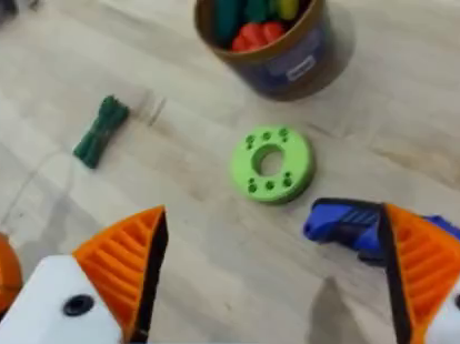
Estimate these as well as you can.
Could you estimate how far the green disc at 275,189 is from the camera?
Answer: About 16.2 inches.
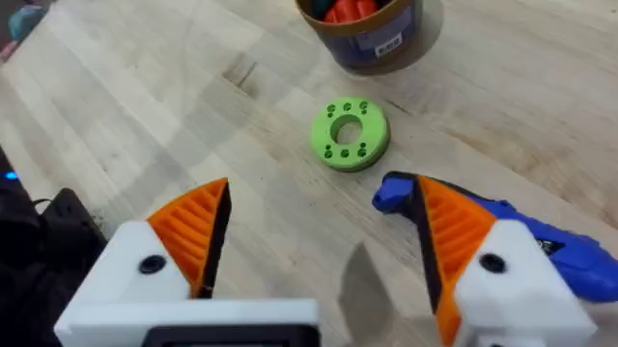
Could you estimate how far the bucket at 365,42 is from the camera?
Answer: About 14.6 inches.
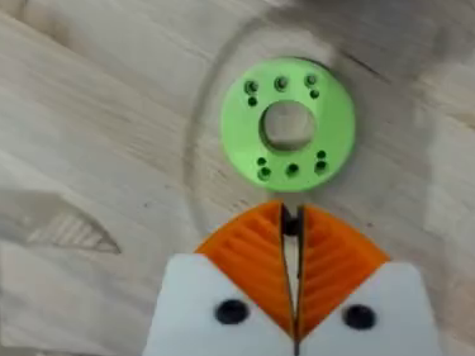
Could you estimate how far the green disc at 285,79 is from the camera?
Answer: About 11.7 inches.
